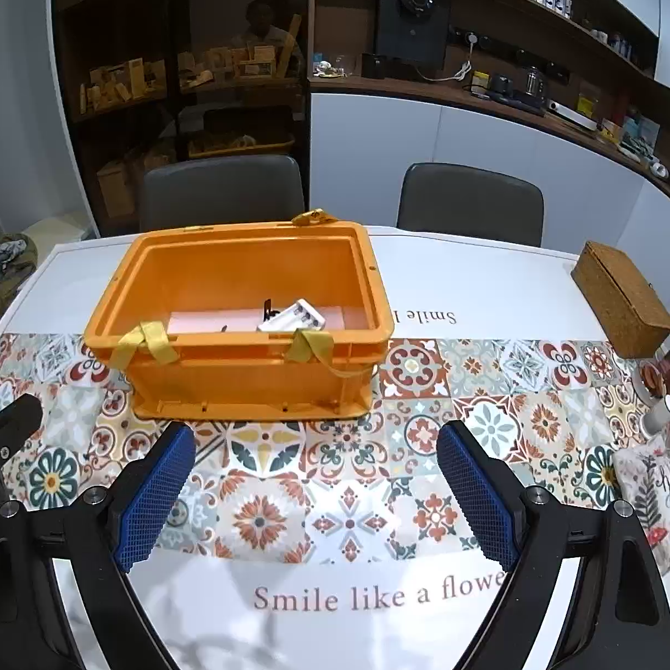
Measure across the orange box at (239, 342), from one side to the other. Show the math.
True span: about 23.3 cm
Edge pixels: (236, 224), (241, 419)
Apparent span = sqrt((241 - 236)^2 + (419 - 224)^2) = 195 px
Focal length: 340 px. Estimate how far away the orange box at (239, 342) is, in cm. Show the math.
Depth = focal length * true span / apparent span = 340 * 23.3 / 195 = 40.6 cm
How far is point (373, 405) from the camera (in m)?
0.40
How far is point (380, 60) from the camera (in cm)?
84.7
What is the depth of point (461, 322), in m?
0.50
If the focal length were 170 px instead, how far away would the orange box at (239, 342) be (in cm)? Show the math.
Depth = focal length * true span / apparent span = 170 * 23.3 / 195 = 20.3 cm
